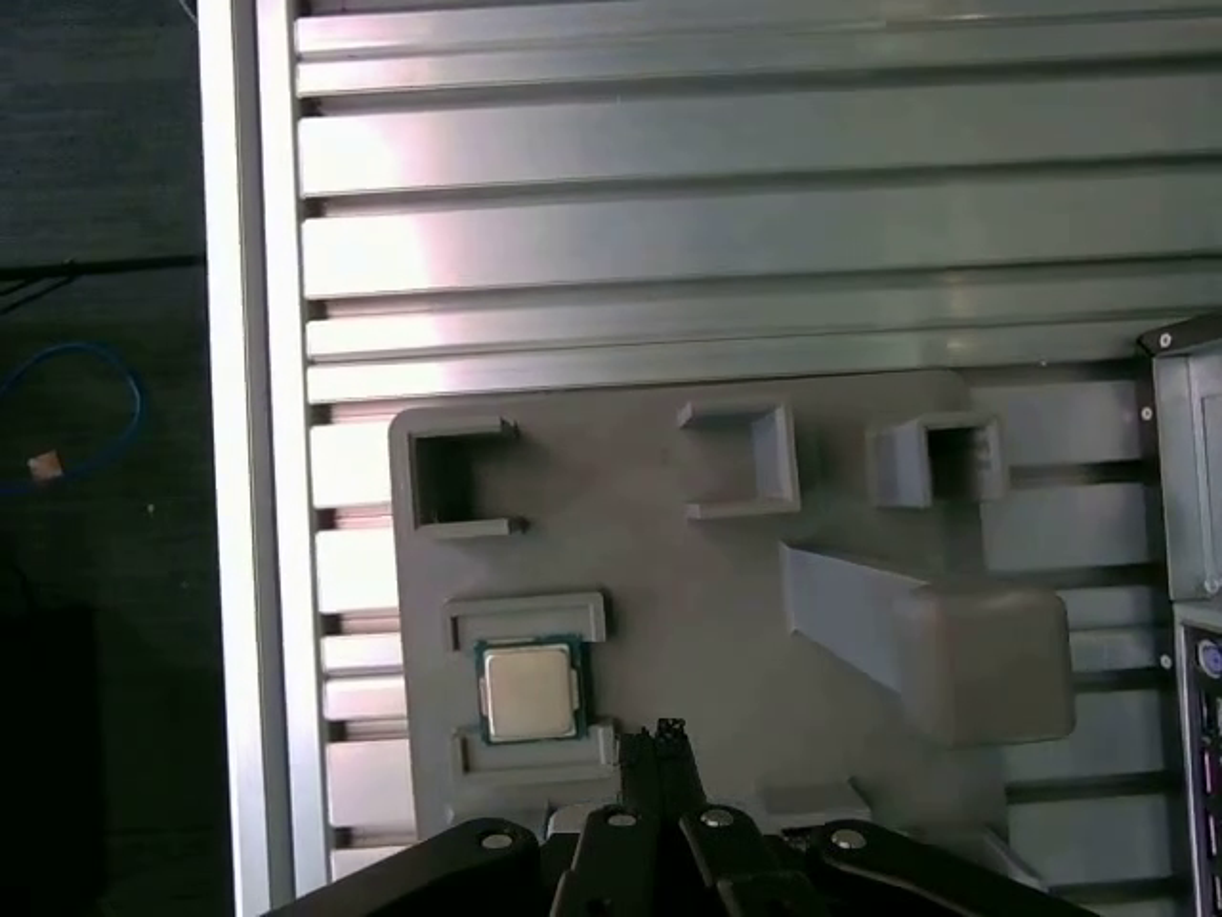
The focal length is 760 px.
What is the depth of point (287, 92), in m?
0.291
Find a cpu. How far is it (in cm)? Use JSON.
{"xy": [529, 690], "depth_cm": 26.4}
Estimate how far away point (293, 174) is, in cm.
28.9
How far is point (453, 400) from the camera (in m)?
0.288
